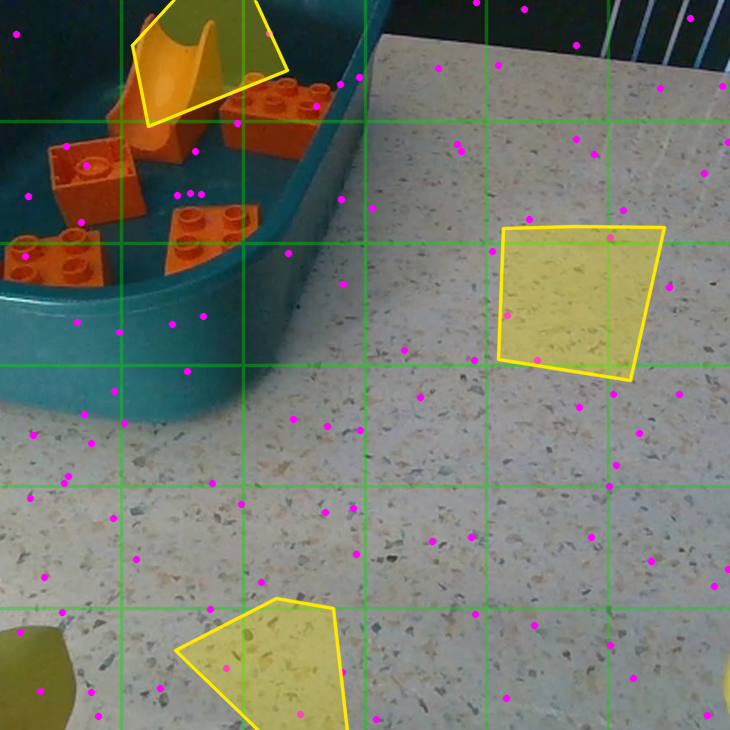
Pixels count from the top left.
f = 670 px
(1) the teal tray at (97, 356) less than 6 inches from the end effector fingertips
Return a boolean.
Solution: true
